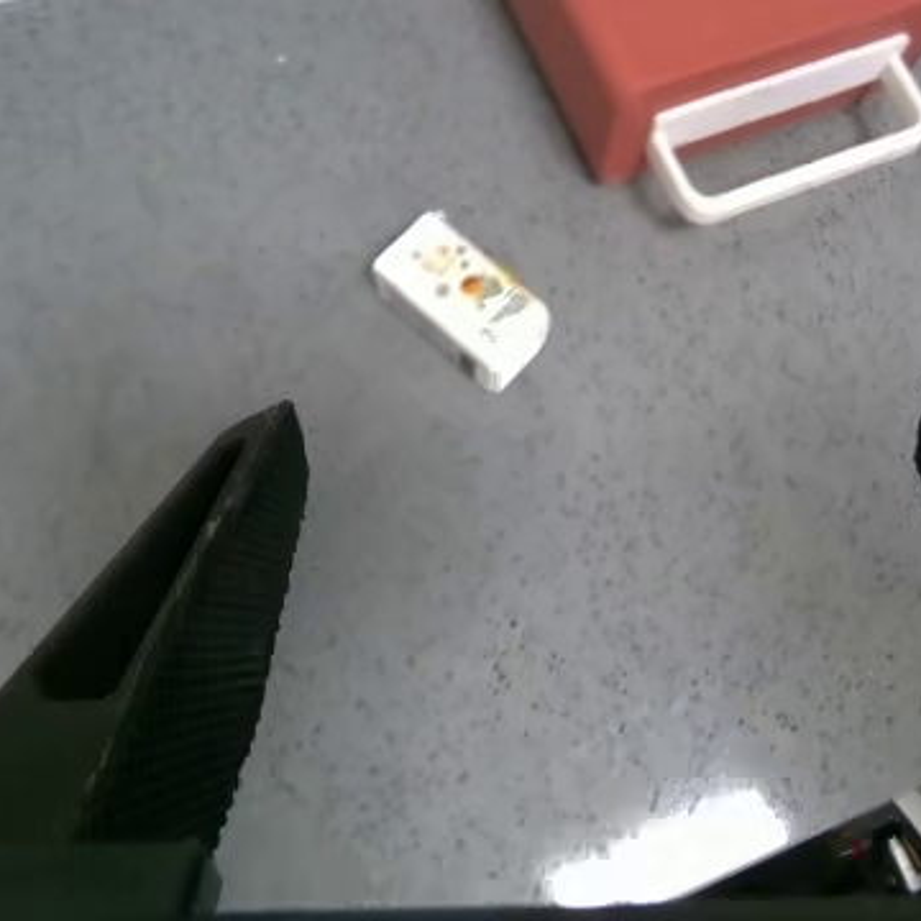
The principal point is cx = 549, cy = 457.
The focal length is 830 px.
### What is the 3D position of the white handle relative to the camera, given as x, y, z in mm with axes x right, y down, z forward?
(100, -181, 420)

